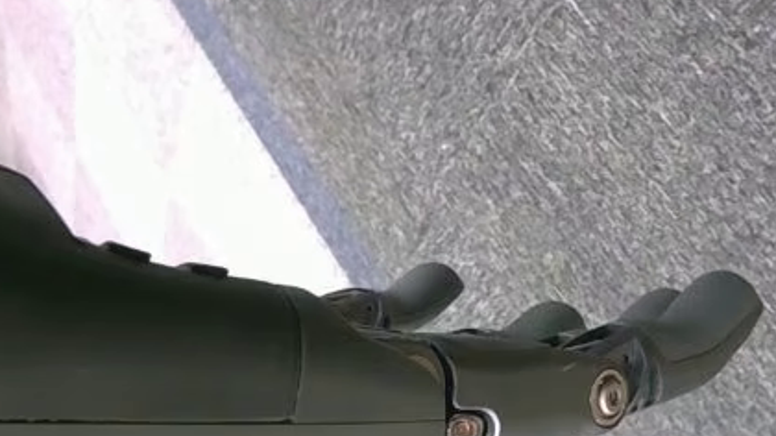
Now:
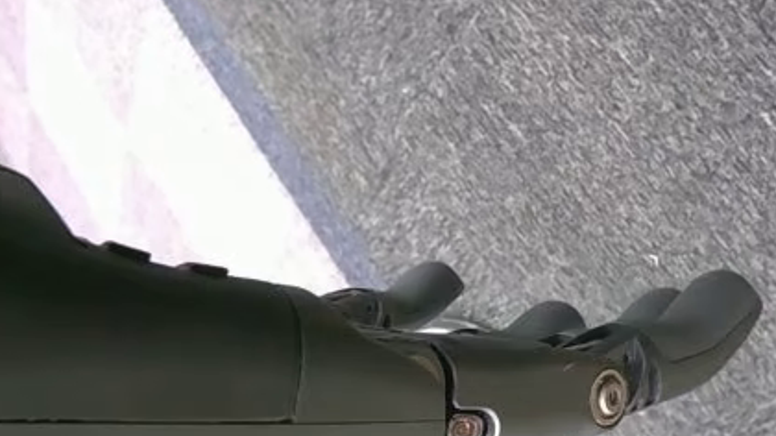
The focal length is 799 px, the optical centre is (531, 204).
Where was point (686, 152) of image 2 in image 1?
[729, 214]
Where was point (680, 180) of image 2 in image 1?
[723, 241]
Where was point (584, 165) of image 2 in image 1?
[625, 224]
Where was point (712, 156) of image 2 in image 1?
[755, 218]
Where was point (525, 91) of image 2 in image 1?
[565, 150]
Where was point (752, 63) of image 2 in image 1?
out of view
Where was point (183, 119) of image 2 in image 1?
[224, 170]
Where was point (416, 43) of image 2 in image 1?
[455, 100]
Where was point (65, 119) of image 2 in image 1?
[109, 167]
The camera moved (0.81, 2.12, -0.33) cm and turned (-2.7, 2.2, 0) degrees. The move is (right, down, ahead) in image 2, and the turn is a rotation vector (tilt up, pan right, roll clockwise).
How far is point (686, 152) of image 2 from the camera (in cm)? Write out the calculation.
In image 1: (729, 214)
Lens distortion: small
Corrected for the turn = (729, 214) rotated by (2.7, -2.2, 0) degrees = (697, 176)
Shift in y = 176 - 152 = 24 px
Pixels from centre = 176 - 204 = -28 px
Depth = (focal length * move down - pixels from centre * move ahead) / shift = (799 * 2.12 - (-28) * (-0.33)) / 24 = (1693.88 - 9.24) / 24 = 1684.64 / 24 = 70.2 cm
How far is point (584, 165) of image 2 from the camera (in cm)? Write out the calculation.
In image 1: (625, 224)
Lens distortion: small
Corrected for the turn = (625, 224) rotated by (2.7, -2.2, 0) degrees = (594, 186)
Shift in y = 186 - 165 = 21 px
Pixels from centre = 186 - 204 = -18 px
Depth = (focal length * move down - pixels from centre * move ahead) / shift = (799 * 2.12 - (-18) * (-0.33)) / 21 = (1693.88 - 5.94) / 21 = 1687.94 / 21 = 80.4 cm
